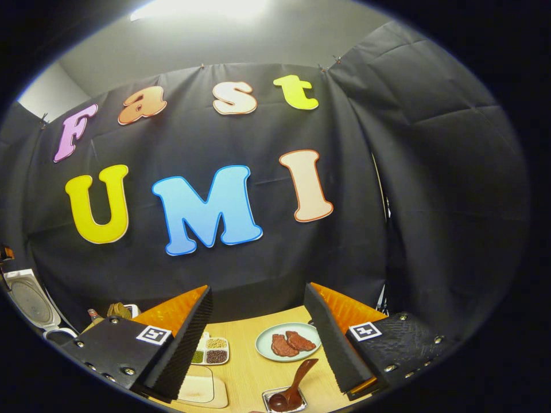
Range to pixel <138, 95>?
around 504 mm
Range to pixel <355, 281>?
around 702 mm
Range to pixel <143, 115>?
around 514 mm
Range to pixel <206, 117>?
around 614 mm
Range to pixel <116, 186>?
around 467 mm
